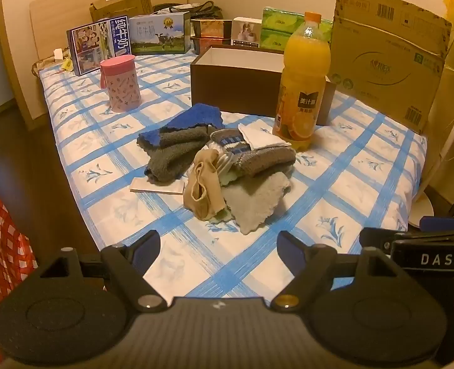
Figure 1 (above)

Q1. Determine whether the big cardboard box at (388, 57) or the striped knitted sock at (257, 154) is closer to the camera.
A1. the striped knitted sock

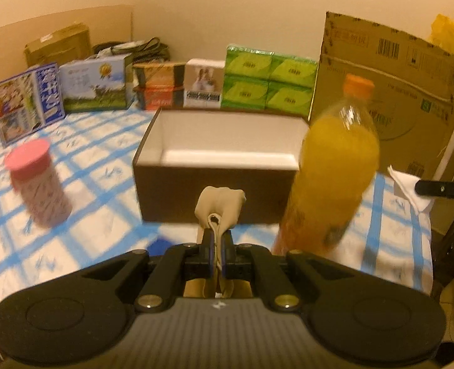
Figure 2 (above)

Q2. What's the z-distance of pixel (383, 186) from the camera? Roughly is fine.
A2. 52 centimetres

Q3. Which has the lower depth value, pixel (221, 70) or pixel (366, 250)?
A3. pixel (366, 250)

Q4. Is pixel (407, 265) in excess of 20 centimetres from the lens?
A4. yes

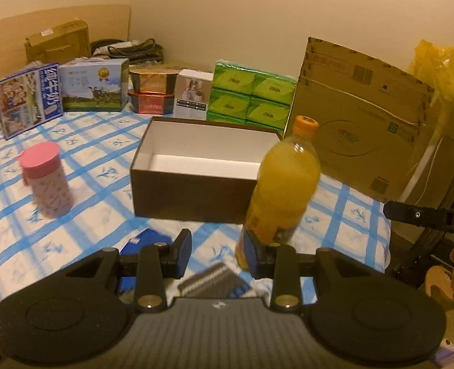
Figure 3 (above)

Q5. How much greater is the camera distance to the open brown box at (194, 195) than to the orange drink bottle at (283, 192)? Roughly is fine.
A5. 12 centimetres

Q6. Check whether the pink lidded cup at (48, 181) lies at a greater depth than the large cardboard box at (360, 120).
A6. no

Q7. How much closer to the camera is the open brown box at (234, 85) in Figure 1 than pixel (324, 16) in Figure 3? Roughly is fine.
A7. 37 centimetres

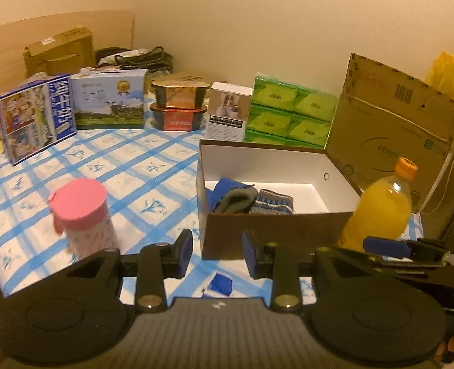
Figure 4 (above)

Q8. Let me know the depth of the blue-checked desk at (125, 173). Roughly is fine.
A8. 57 centimetres

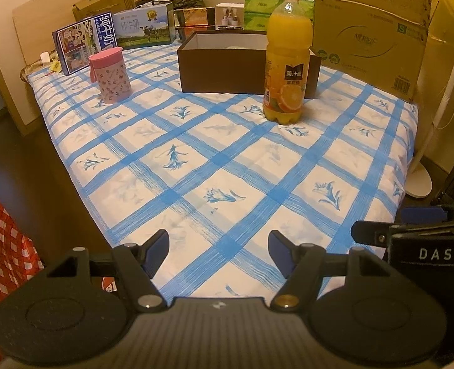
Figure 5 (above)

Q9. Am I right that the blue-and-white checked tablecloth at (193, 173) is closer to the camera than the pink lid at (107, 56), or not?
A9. yes

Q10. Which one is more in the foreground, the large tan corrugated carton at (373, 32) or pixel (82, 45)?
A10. the large tan corrugated carton at (373, 32)

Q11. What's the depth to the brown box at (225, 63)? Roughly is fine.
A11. 49 centimetres

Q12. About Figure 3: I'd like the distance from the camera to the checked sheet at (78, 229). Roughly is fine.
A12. 38 centimetres

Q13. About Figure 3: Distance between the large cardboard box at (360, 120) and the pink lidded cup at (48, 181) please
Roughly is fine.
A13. 77 centimetres

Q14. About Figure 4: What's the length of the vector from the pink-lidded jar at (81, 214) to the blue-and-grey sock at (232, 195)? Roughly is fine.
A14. 28 centimetres

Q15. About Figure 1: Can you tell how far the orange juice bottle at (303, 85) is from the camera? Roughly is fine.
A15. 37 centimetres

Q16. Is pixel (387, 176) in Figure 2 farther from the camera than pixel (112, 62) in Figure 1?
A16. yes

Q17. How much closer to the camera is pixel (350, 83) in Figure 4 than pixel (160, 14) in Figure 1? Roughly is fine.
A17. 27 centimetres

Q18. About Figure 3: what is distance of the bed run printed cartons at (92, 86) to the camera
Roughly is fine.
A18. 74 centimetres

